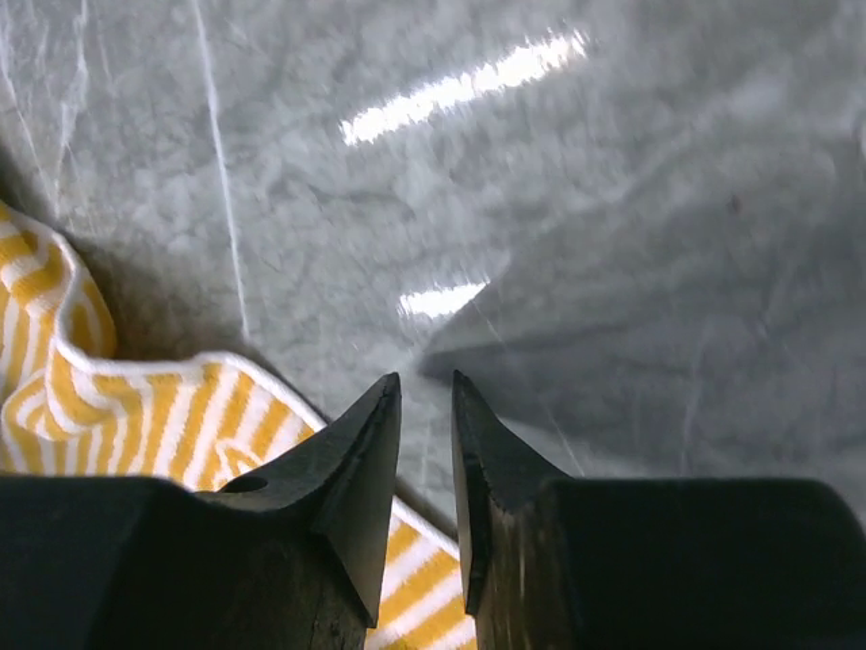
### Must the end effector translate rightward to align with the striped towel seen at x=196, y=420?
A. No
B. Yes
A

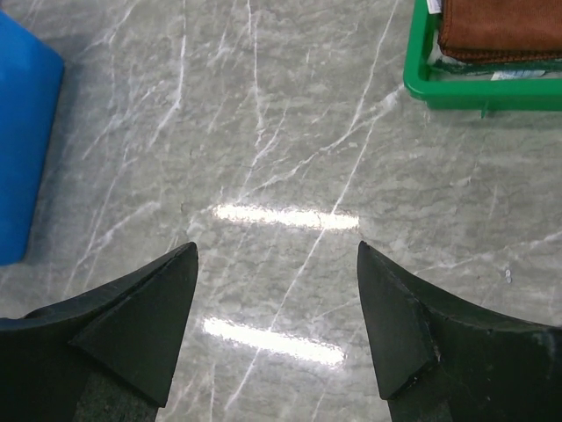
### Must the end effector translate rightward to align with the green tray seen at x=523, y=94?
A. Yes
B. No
A

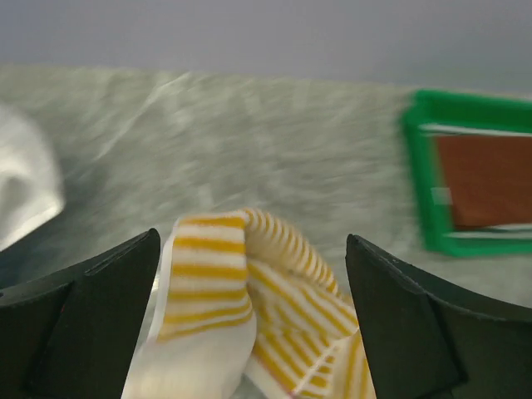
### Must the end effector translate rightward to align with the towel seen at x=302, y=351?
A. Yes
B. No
A

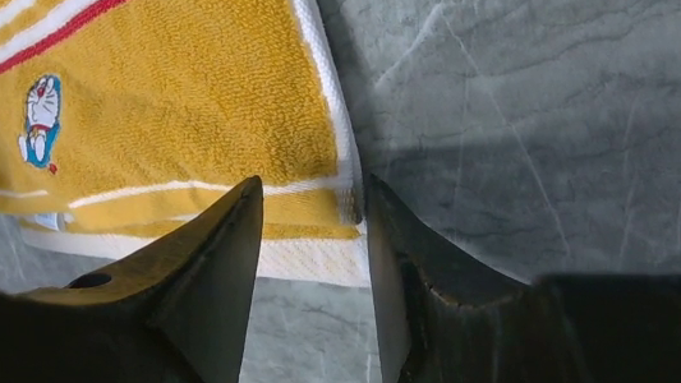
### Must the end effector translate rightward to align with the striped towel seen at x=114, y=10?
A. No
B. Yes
A

